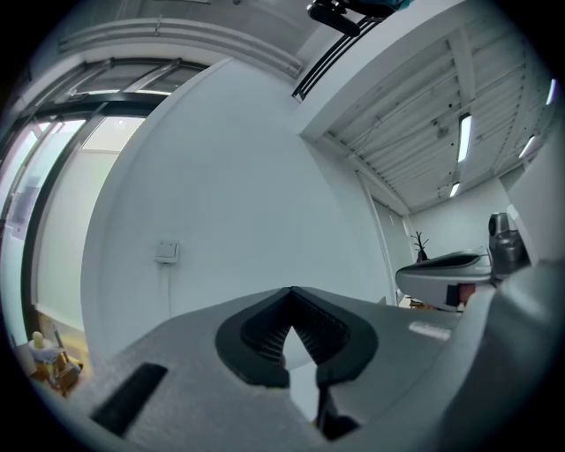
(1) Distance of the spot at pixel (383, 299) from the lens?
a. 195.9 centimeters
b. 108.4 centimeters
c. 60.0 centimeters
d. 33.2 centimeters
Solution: b. 108.4 centimeters
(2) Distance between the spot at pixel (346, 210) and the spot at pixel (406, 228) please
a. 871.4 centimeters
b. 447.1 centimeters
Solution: b. 447.1 centimeters
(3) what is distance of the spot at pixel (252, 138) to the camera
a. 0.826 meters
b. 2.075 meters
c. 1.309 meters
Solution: a. 0.826 meters
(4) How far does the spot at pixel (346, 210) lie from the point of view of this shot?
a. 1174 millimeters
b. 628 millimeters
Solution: a. 1174 millimeters
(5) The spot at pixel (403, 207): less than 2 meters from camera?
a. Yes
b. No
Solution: b. No
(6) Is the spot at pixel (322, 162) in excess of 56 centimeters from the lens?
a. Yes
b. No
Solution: a. Yes
